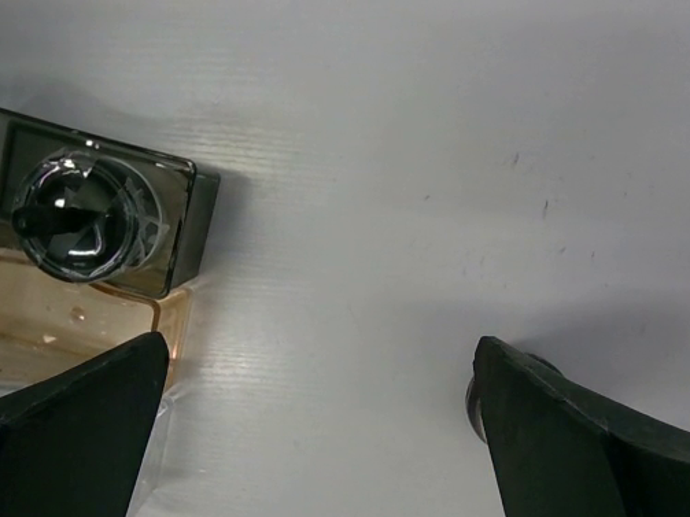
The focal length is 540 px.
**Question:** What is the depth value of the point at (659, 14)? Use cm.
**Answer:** about 33.5 cm

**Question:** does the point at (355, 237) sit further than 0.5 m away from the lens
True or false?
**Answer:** false

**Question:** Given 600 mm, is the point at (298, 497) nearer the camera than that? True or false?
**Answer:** true

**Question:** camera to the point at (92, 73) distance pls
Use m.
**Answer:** about 0.357 m

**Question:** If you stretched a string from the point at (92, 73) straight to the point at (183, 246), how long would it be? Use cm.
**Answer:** about 14.6 cm

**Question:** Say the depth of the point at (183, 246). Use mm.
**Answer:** about 308 mm

